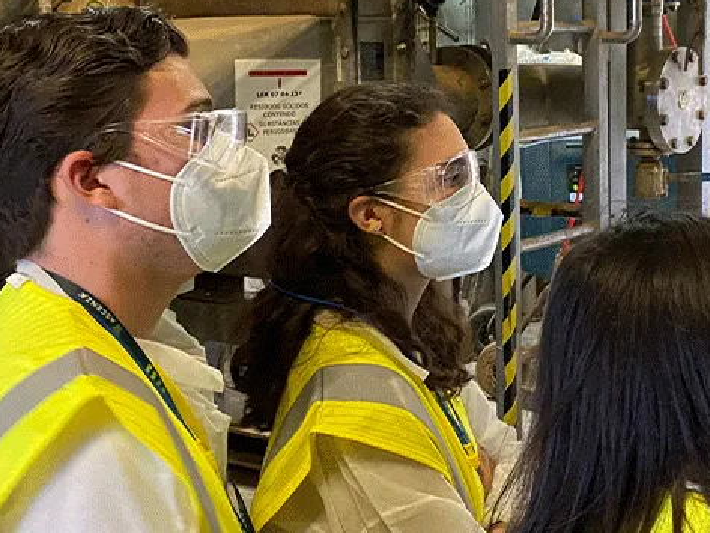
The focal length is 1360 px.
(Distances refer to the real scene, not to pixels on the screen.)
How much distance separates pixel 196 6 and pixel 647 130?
1567 mm

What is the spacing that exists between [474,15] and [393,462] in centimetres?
437

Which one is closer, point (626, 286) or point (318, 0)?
point (626, 286)

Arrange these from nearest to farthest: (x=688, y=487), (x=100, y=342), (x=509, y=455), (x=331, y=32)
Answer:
(x=688, y=487) → (x=100, y=342) → (x=509, y=455) → (x=331, y=32)

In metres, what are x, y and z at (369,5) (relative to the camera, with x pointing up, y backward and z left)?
(0.79, -4.12, -0.04)

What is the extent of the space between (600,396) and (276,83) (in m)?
2.78

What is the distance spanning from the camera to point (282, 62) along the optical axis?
3.84 m

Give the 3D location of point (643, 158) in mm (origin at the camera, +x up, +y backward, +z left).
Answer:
(380, -4731, -1013)

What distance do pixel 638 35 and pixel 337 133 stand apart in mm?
2718

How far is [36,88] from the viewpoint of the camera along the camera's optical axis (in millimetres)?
1473

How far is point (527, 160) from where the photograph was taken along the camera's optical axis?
5819 millimetres

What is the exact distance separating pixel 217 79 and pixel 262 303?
1850mm

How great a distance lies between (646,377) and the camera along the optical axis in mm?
1094

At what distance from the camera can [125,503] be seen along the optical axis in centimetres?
127

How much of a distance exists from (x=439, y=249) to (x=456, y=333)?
136 mm

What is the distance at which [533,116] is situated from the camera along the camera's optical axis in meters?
4.42

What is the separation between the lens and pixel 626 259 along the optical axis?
1.14 m

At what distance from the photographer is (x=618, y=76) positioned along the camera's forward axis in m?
4.42

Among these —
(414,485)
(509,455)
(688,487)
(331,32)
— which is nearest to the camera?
(688,487)

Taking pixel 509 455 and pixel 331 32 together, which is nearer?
pixel 509 455

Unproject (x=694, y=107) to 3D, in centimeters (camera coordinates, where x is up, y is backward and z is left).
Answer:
(57, -478, -121)

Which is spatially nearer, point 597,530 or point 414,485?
point 597,530

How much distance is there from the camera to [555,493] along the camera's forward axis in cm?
114
